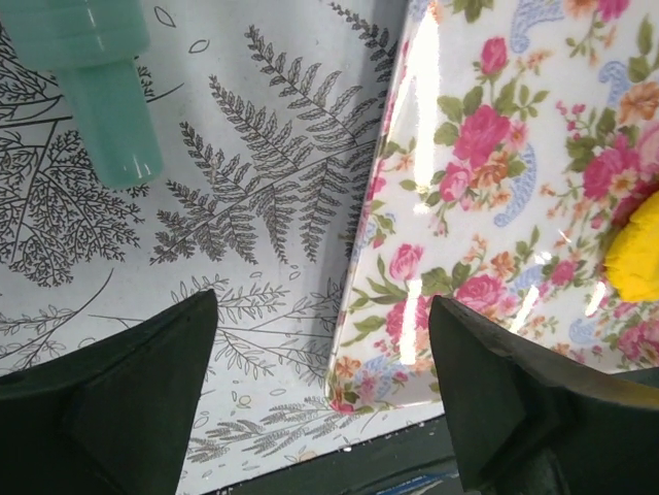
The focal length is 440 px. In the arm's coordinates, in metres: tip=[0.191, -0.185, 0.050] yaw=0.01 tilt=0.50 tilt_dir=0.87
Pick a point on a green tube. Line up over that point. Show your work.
Green tube: at (99, 88)
Where the gripper would land: (286, 251)
Gap right in the picture ≈ -0.053 m
Gap up in the picture ≈ 0.071 m
Picture right, in the arm's axes = (cos(yaw), sin(yaw)) = (cos(0.01), sin(0.01)) = (1.000, 0.010)
Picture up, in the arm's axes = (-sin(yaw), cos(yaw)) = (-0.010, 1.000)
Move = gap right × picture right + gap up × picture up = -0.053 × (1.000, 0.010) + 0.071 × (-0.010, 1.000) = (-0.054, 0.070) m
New position = tip + move = (0.191, -0.185) + (-0.054, 0.070) = (0.137, -0.115) m
Distance to move = √((-0.054)² + 0.070²) = 0.088 m
Lined up before the move (within 0.02 m)? 0.088 ≥ 0.02, so no
